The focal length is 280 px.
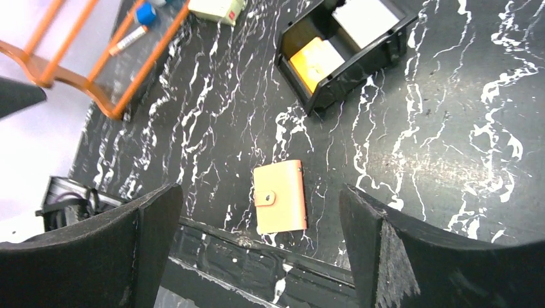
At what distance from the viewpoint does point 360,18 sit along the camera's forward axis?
0.386m

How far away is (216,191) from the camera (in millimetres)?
501

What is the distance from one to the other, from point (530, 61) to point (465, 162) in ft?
0.468

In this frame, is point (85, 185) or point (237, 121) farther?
point (85, 185)

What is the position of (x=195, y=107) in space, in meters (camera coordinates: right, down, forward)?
(-0.158, -0.101, 0.565)

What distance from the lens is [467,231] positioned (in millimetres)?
330

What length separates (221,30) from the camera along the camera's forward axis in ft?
1.888

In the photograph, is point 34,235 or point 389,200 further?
point 34,235

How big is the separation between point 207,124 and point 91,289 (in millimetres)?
484

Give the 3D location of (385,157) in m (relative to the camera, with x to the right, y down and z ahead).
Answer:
(0.156, 0.001, 0.387)

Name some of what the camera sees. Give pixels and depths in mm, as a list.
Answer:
- black tray (357, 72): 381 mm

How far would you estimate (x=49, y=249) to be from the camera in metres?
0.061

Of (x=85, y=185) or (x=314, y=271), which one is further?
(x=85, y=185)

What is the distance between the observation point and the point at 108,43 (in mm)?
744

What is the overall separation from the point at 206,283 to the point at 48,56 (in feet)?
1.989

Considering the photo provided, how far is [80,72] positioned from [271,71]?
52.5cm

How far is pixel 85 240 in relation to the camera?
2.90 inches

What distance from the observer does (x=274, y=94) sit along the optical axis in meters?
0.487
